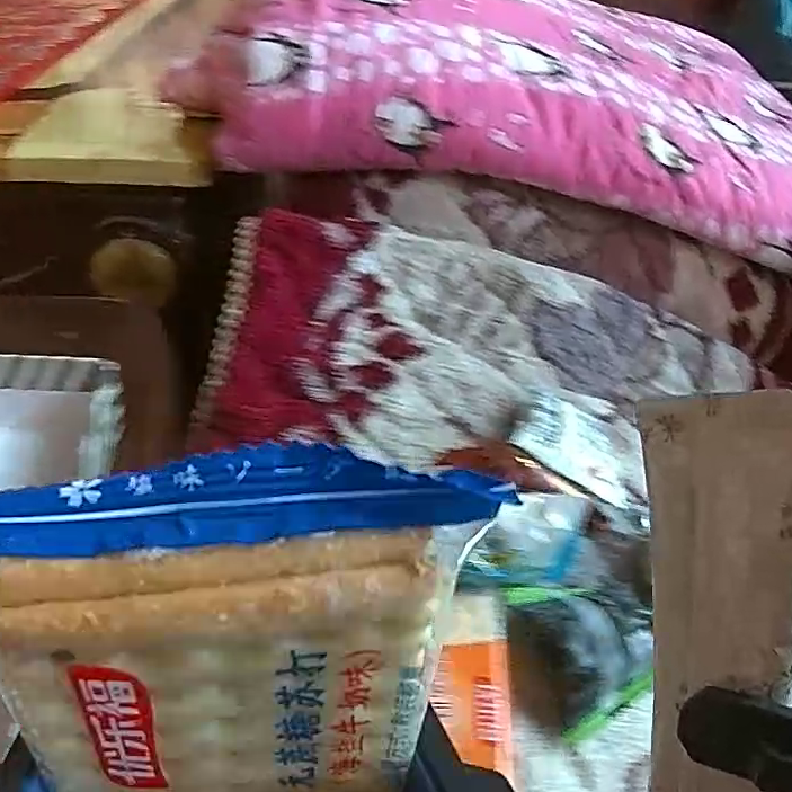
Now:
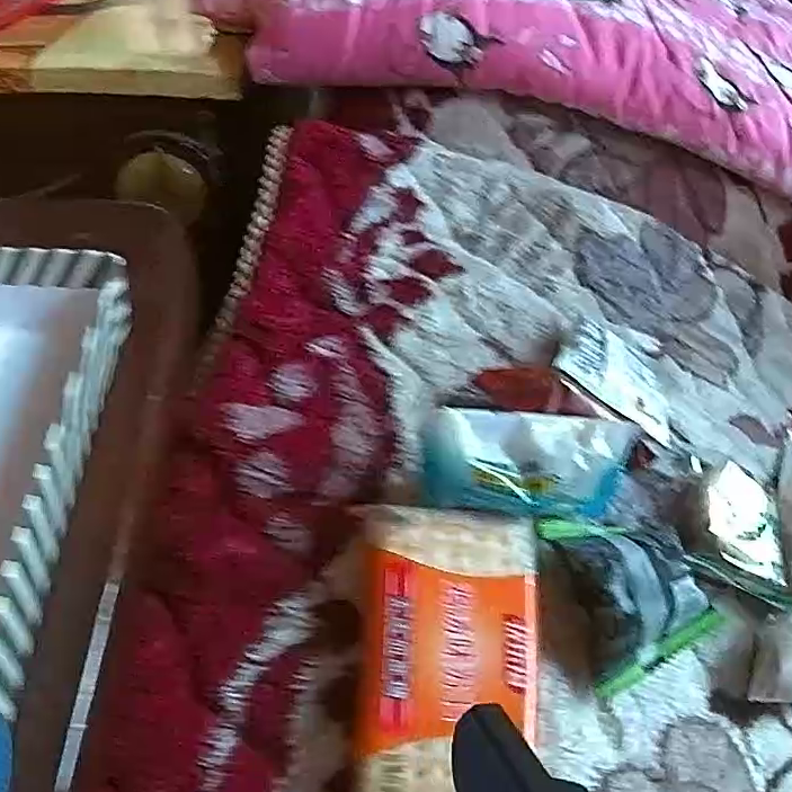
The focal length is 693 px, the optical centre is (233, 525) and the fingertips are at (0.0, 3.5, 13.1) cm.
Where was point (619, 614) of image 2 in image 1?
[581, 669]
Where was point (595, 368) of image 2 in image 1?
[551, 441]
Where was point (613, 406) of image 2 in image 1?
[568, 476]
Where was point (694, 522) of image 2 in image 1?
[648, 576]
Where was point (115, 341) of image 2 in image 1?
[109, 443]
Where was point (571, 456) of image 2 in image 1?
[530, 532]
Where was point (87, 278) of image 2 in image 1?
[81, 383]
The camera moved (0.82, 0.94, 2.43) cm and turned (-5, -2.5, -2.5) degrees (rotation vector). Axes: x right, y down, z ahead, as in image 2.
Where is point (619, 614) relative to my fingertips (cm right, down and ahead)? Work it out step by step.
In image 1: (581, 669)
Lens distortion: too large to triangulate
Estimated depth: about 20.8 cm
Right of the camera: about 13.1 cm
Down from the camera: about 3.0 cm
Offset = (right, down, depth) - fingertips = (13.1, 3.0, 20.8) - (0.0, 3.5, 13.1) = (13.1, -0.5, 7.7) cm
Would closing now pinch that exact spot? no
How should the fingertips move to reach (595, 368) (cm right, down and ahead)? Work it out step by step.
In image 1: (551, 441)
Lens distortion: too large to triangulate
Estimated depth: about 26.6 cm
Right of the camera: about 15.7 cm
Down from the camera: about -6.8 cm
Offset = (right, down, depth) - fingertips = (15.7, -6.8, 26.6) - (0.0, 3.5, 13.1) = (15.7, -10.3, 13.5) cm
Would closing now pinch that exact spot? no
